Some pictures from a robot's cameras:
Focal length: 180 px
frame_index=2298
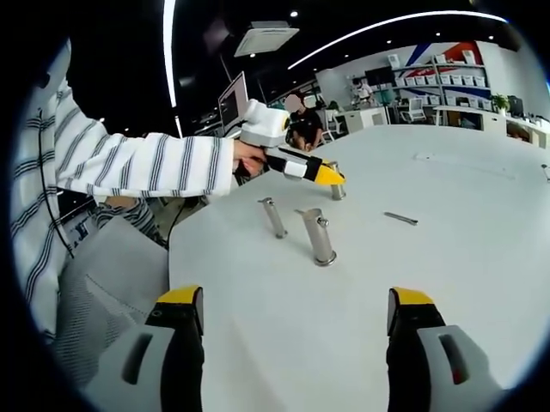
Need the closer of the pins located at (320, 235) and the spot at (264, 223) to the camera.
The pins located at (320, 235) is in front.
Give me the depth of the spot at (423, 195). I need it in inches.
Roughly 9.1 inches from the viewpoint.
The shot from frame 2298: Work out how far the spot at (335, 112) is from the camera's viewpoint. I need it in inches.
Approximately 127.4 inches.
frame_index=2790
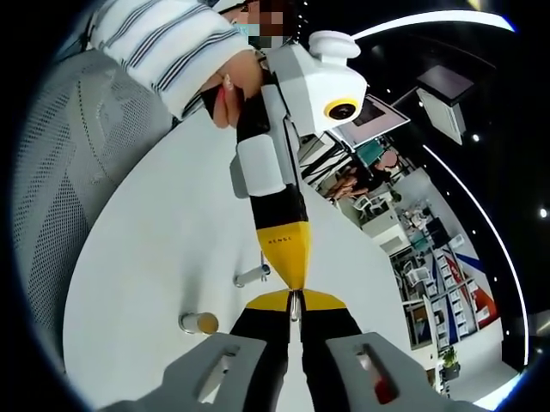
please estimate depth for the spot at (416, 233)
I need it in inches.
Close to 131.9 inches.
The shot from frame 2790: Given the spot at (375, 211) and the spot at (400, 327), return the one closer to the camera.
the spot at (400, 327)
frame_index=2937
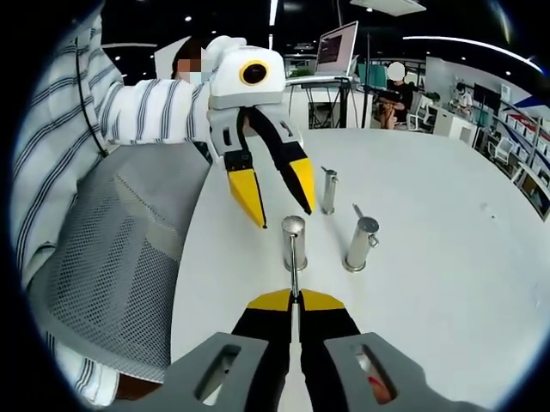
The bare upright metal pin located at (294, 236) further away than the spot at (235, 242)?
No
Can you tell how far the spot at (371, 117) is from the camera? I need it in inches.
About 75.4 inches.
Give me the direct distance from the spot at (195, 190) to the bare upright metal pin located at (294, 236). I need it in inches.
Approximately 11.0 inches.
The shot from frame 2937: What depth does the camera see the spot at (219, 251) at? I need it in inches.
Estimated at 8.3 inches.
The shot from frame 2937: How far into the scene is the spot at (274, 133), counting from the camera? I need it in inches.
I'd say 6.5 inches.
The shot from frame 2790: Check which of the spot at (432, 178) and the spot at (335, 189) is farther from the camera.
The spot at (432, 178).
